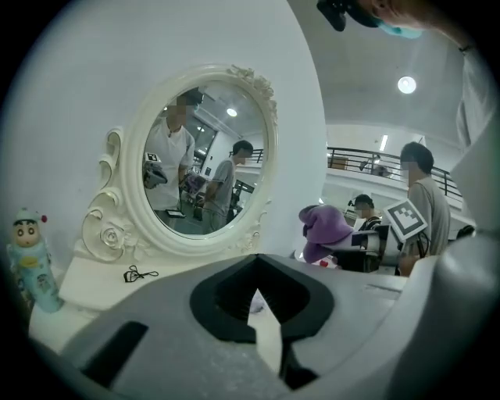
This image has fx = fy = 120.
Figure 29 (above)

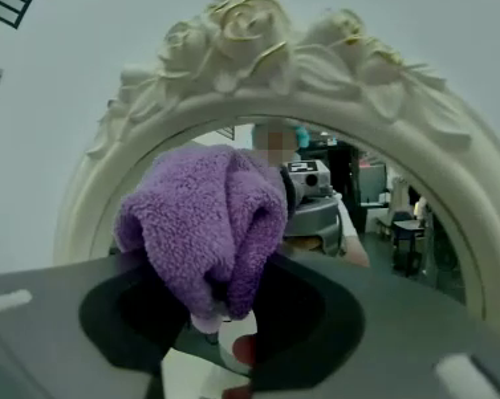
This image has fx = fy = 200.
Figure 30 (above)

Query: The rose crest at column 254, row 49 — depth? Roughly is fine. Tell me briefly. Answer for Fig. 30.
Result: Somewhere near 99 mm.
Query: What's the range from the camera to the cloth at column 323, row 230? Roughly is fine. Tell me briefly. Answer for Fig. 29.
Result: Around 193 mm.
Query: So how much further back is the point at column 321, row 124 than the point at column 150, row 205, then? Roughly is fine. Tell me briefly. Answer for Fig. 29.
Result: 853 mm more distance.
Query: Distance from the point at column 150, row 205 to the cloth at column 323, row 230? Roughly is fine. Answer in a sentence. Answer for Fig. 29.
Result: My estimate is 419 mm.
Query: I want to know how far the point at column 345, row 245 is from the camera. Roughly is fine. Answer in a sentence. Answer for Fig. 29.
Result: The depth is 162 mm.
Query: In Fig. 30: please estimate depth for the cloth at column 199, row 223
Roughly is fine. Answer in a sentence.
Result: I'd estimate 53 mm.
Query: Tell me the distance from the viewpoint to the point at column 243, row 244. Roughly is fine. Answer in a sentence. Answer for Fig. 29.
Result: It's 531 mm away.
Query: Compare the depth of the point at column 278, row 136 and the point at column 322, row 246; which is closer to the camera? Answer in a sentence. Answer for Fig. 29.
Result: Pretty sure it's the point at column 322, row 246.
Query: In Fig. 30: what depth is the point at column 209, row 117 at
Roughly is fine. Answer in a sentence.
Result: Its depth is about 146 mm.
